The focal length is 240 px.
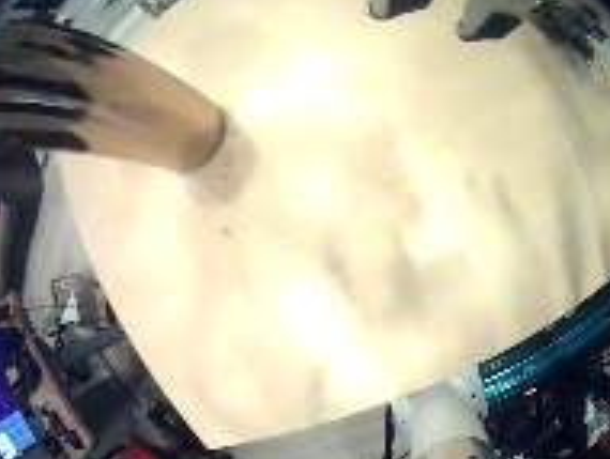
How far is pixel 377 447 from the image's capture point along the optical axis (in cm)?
92.2

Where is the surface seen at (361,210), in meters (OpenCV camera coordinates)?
(0.060, -0.022, 0.263)

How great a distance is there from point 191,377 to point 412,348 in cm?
34.3

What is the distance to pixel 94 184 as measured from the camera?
1.203 feet

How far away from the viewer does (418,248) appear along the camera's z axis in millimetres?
248

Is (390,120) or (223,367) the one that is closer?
(390,120)

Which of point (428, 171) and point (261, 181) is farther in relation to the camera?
point (261, 181)

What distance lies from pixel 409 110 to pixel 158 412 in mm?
2209

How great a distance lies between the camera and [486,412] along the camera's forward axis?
0.238 meters

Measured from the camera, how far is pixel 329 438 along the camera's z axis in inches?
38.87

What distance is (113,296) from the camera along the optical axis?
0.354 meters

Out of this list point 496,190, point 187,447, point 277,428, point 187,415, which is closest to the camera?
point 496,190

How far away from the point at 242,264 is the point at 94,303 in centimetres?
197.6

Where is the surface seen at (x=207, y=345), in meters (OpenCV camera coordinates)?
(-0.146, 0.163, 0.306)

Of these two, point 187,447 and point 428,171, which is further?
point 187,447

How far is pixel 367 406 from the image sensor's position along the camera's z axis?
25.1cm

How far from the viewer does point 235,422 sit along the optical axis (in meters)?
0.296

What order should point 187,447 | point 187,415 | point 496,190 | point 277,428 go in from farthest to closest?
point 187,447 → point 187,415 → point 277,428 → point 496,190

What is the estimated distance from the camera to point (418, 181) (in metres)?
0.251

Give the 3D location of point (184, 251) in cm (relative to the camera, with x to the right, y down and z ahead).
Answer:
(-16.7, 2.4, 31.4)

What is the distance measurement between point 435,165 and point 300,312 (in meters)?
0.226

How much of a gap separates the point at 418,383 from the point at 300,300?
0.605 feet

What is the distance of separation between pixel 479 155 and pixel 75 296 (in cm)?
223.0
